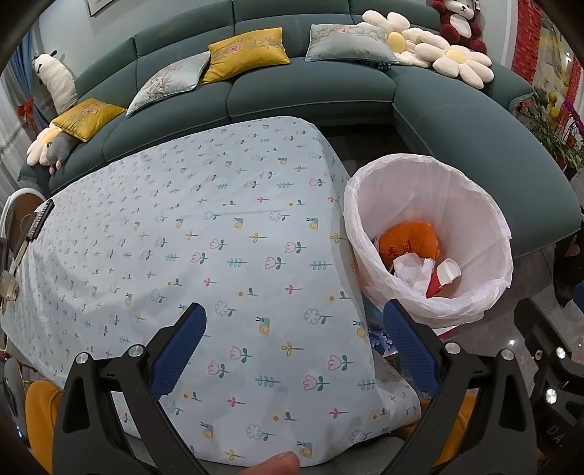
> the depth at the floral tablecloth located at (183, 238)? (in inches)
about 11.3 in
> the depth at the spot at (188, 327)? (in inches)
about 3.5 in
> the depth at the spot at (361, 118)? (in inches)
about 33.0 in
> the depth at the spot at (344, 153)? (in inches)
about 40.6 in
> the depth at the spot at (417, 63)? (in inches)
about 32.4 in
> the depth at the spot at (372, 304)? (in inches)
about 9.6 in
